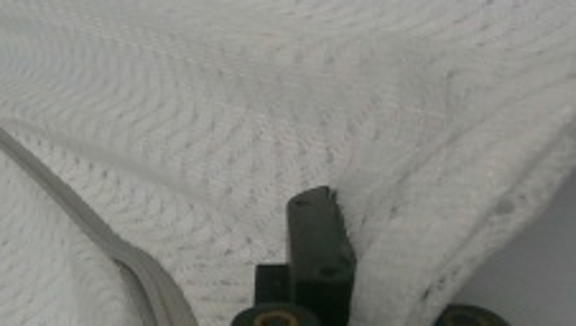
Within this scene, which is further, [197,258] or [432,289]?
[197,258]

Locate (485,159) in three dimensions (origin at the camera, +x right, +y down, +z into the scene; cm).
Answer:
(3.1, -0.1, 8.8)

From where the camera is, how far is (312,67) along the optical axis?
0.505 feet

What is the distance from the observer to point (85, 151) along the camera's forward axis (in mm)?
191

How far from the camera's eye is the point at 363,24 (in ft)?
0.534

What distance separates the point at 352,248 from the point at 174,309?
0.067 metres

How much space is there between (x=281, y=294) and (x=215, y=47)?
10.9 centimetres

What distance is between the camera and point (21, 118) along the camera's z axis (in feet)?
0.716

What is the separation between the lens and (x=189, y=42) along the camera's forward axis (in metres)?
0.185

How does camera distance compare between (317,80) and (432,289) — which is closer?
(432,289)

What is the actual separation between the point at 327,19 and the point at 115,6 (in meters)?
0.087

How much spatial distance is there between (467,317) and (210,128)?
0.357 ft

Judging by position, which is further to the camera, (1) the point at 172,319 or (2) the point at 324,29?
(2) the point at 324,29

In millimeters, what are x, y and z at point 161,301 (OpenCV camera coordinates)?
(-33, 36, 142)

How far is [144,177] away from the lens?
6.82 inches

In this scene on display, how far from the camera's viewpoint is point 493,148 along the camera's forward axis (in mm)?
89

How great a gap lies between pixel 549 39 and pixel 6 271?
180mm

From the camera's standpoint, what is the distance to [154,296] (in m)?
0.143

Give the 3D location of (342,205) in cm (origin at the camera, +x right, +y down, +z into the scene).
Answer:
(1.1, 0.8, 10.9)

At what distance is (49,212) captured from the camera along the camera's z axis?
0.189 meters

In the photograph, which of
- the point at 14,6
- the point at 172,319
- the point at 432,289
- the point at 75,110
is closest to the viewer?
the point at 432,289

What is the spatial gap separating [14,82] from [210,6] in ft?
0.323

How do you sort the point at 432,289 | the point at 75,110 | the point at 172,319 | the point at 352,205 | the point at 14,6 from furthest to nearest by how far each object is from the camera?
1. the point at 14,6
2. the point at 75,110
3. the point at 172,319
4. the point at 352,205
5. the point at 432,289
